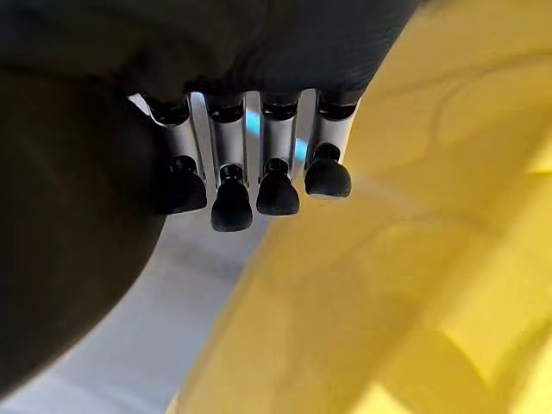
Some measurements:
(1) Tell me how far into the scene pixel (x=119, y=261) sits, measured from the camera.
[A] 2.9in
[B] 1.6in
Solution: [A] 2.9in
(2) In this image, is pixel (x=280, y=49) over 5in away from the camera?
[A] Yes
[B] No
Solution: [B] No
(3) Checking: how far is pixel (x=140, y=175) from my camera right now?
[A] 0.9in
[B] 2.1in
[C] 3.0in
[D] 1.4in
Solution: [C] 3.0in
